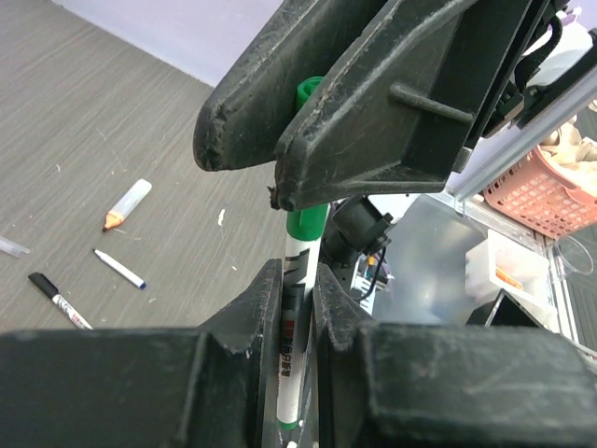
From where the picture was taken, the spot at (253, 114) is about 3 inches away.
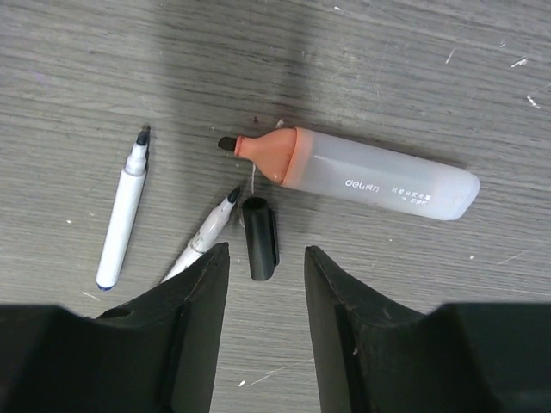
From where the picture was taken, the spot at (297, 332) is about 8 inches away.
